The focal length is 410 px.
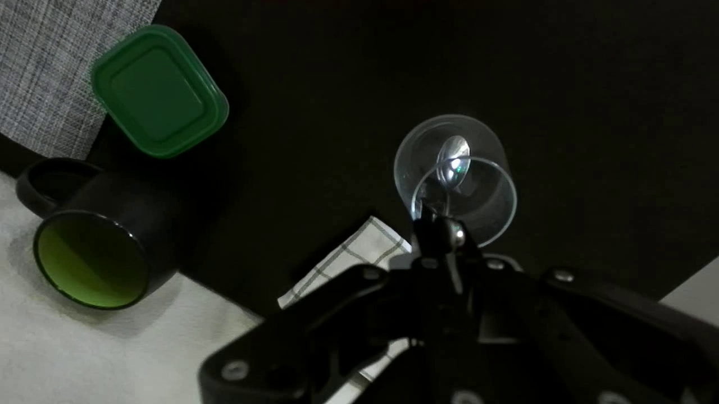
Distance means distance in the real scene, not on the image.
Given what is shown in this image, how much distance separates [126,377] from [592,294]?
350 millimetres

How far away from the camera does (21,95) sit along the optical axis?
35.8cm

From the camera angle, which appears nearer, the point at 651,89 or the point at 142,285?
the point at 142,285

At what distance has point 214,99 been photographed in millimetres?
324

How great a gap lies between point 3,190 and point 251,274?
0.787 ft

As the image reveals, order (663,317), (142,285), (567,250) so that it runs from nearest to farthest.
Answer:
1. (663,317)
2. (142,285)
3. (567,250)

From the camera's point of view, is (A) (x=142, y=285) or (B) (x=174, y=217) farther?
(B) (x=174, y=217)

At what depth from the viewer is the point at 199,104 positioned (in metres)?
0.328

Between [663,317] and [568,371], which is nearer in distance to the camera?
[568,371]

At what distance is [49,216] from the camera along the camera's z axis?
0.293m

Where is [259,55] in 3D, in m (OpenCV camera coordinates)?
(-0.085, -0.124, 0.343)

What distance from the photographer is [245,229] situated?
1.365 feet

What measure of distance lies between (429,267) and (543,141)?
28.3 cm

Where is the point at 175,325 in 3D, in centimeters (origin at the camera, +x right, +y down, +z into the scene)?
(-17.7, 11.5, 39.1)

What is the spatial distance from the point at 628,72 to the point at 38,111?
0.500 metres

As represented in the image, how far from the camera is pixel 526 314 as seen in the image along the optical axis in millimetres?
97

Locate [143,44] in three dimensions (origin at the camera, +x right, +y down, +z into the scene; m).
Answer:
(-0.165, -0.121, 0.311)

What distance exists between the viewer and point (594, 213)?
1.272 feet

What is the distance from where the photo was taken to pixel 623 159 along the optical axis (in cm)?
36.4

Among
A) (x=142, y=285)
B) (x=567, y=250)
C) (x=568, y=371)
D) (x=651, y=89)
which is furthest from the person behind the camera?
(x=567, y=250)

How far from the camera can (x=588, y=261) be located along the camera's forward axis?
0.410 m

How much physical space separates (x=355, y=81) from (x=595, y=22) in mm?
192

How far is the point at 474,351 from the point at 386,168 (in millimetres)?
303
